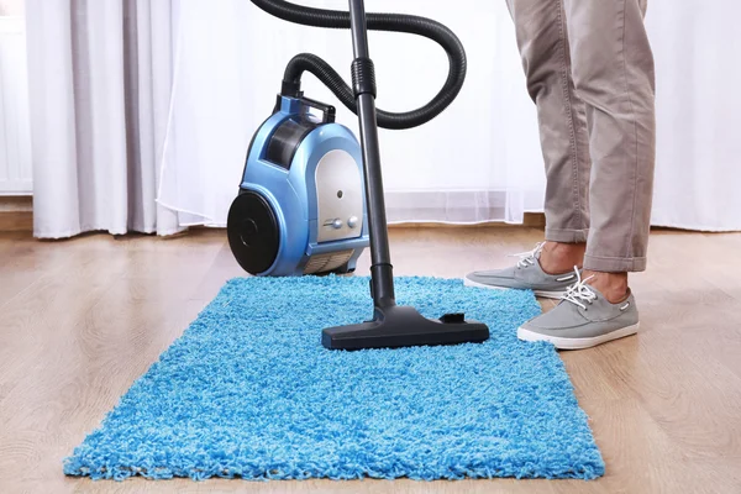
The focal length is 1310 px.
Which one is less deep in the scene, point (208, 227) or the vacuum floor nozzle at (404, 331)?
the vacuum floor nozzle at (404, 331)
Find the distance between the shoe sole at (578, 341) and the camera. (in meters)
2.144 m
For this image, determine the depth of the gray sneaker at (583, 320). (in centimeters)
216.8 cm
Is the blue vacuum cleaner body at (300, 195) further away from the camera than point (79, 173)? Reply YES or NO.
NO
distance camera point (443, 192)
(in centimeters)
345.4 cm
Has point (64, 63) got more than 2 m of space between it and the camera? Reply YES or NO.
YES
